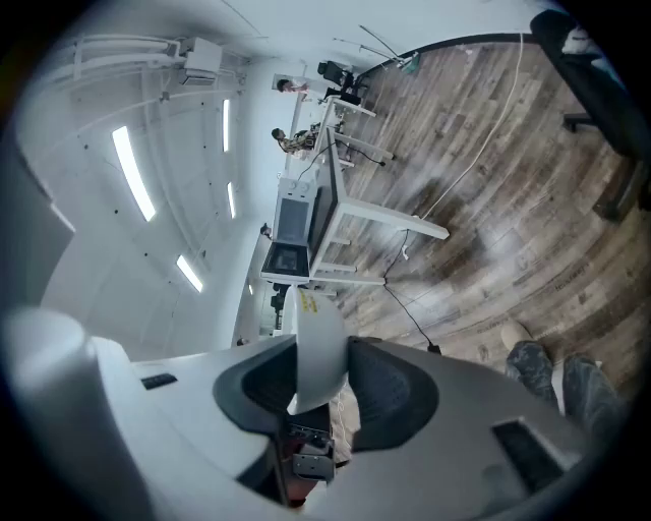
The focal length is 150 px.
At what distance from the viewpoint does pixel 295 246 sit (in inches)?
39.62

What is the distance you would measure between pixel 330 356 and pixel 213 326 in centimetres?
455.1

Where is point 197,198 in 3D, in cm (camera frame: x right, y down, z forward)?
(-324.4, -149.3, 302.9)

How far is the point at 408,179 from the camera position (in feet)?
3.890

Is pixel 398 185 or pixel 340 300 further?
pixel 340 300

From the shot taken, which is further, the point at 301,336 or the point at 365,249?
the point at 365,249

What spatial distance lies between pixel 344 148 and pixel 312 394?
11.194 feet

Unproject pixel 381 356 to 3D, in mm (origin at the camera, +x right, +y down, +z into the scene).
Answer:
(28, 51, 69)

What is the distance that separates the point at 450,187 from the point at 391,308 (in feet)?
3.404

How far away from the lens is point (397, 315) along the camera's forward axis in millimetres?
1154

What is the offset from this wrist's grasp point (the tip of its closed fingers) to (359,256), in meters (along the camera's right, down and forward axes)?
(0.426, -0.072, 1.844)

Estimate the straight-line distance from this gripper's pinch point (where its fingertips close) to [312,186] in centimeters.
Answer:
91.2

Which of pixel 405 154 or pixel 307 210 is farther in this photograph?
pixel 405 154

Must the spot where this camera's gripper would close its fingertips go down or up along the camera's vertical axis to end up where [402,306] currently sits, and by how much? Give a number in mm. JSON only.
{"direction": "down", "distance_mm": 333}

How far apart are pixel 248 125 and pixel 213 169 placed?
5.077 ft

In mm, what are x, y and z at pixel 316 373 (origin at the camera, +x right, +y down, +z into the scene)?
(-7, 74, 84)

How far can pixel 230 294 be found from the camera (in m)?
3.777

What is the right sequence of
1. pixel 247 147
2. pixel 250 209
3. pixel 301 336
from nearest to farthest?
pixel 301 336 → pixel 247 147 → pixel 250 209

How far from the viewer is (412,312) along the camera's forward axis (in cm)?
100.4

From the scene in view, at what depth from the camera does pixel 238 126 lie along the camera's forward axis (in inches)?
120.98

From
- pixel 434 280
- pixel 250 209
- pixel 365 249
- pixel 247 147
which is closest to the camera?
pixel 434 280

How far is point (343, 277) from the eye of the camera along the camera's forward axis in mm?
1259

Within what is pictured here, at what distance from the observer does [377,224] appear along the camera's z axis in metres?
1.602

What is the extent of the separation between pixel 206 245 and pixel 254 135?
341.9 cm

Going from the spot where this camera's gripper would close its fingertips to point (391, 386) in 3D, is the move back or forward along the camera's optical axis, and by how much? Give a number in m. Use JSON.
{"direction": "back", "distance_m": 0.050}

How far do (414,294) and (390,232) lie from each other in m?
0.633

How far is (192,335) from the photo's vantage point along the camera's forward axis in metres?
2.808
